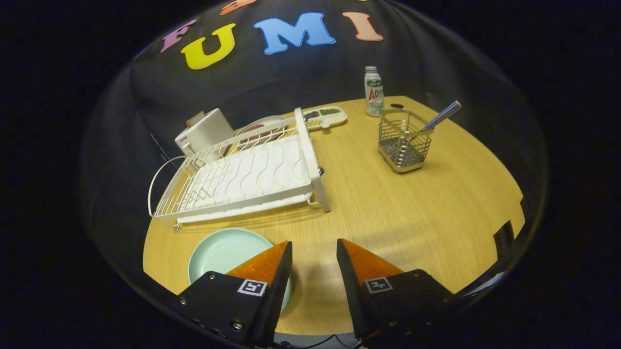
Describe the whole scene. A light wooden table stands in front of a dark cloth backdrop with colourful letters on it. A white dish rack, a pale green plate, a metal holder with a blue-handled utensil and a small white bottle are on the table. Two orange-tipped gripper fingers reach in from the bottom of the view.
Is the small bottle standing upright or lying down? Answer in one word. Upright
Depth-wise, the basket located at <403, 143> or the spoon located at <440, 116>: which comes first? the spoon
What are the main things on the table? Dish rack, plate, metal cutlery holder, bottle
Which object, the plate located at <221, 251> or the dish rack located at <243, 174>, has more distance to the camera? the dish rack
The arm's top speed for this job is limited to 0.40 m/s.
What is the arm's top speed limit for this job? The arm's top speed limit is 0.40 m/s.
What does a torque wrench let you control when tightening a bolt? The amount of turning force
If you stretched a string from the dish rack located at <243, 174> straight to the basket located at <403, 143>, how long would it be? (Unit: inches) approximately 13.6 in
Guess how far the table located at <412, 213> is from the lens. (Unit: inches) approximately 8.1 in
